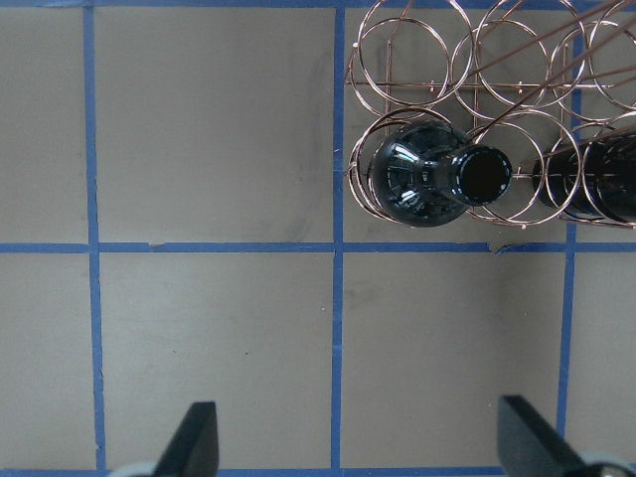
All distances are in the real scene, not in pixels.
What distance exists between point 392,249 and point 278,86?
0.647ft

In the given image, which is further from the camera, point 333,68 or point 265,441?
point 265,441

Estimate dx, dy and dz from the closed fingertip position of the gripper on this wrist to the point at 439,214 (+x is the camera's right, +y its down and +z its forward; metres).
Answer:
(0.064, -0.074, 0.137)

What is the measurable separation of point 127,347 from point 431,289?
31.7cm

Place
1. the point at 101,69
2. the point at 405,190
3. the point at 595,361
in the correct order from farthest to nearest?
the point at 595,361 > the point at 101,69 > the point at 405,190

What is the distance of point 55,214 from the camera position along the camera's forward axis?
0.46 metres

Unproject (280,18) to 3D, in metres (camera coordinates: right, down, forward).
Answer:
(-0.042, -0.211, 0.445)

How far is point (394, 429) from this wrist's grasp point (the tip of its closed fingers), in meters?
0.36

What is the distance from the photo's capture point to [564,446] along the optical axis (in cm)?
11.3

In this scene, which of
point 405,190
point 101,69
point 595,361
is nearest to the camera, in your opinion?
point 405,190

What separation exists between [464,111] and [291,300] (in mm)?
257

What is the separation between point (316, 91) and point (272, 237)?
0.492ft

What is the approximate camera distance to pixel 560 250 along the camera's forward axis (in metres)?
0.47

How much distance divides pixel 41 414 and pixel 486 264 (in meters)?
0.48

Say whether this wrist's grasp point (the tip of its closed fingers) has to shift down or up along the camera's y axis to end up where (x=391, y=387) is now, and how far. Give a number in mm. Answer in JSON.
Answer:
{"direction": "down", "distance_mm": 98}

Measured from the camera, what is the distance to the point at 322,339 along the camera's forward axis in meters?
0.47

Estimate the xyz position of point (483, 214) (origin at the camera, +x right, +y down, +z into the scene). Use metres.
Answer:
(0.161, -0.022, 0.464)

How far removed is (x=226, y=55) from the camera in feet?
1.47

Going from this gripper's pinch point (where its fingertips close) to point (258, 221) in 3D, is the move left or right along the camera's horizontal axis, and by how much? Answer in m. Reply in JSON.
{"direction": "left", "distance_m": 0.076}

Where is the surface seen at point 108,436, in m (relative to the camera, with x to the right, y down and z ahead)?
(-0.224, 0.210, 0.477)

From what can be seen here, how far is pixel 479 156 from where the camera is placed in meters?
0.21

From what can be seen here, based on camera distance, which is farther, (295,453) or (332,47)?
(295,453)

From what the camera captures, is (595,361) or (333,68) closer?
(333,68)

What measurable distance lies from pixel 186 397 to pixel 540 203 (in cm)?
41.2

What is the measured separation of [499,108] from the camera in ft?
1.50

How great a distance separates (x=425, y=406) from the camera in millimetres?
481

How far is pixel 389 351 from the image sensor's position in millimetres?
475
